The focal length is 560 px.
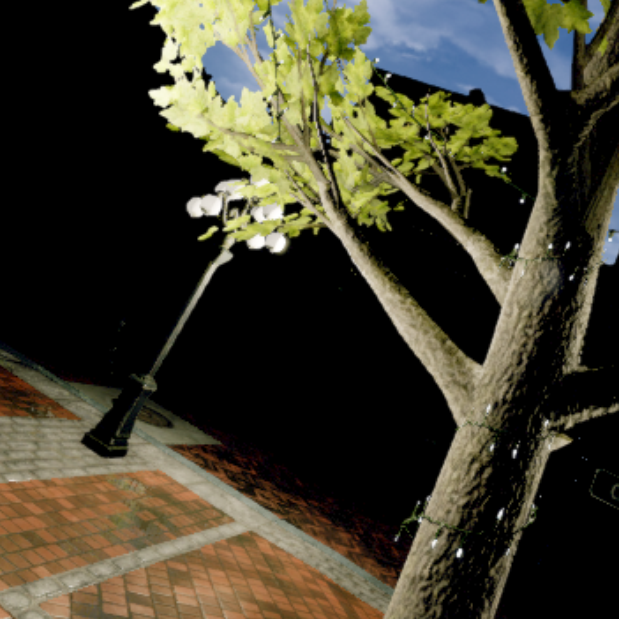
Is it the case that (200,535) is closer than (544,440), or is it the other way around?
(544,440)

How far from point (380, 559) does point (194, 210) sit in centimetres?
551

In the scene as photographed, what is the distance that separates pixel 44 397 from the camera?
26.9 feet

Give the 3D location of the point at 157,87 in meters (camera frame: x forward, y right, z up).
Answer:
(22.69, -5.95, 9.02)

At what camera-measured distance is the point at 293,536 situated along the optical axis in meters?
7.34

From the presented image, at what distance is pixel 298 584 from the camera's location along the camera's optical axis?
614 centimetres

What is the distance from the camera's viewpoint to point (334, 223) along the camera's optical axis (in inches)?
91.0

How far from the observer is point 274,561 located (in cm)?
642

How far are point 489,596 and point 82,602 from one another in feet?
11.1

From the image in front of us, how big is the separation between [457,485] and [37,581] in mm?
3455

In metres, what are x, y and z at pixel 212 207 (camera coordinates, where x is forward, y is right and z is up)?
(6.63, -1.07, 1.22)

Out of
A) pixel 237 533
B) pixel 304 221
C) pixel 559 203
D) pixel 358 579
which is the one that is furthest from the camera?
pixel 358 579

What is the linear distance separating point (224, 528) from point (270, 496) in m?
2.53

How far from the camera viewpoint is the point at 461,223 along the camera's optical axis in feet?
8.42

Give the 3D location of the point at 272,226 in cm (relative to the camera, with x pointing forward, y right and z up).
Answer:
(308, -18, 47)

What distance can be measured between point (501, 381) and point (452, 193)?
4.38 feet

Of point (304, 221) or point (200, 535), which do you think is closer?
point (304, 221)

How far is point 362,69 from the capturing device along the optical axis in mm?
2875

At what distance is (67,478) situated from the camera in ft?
20.0

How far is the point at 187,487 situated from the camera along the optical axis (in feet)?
24.0

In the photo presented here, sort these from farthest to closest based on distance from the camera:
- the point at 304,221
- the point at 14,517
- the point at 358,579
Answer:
the point at 358,579
the point at 14,517
the point at 304,221

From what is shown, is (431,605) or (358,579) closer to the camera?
(431,605)

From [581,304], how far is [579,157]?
50 centimetres
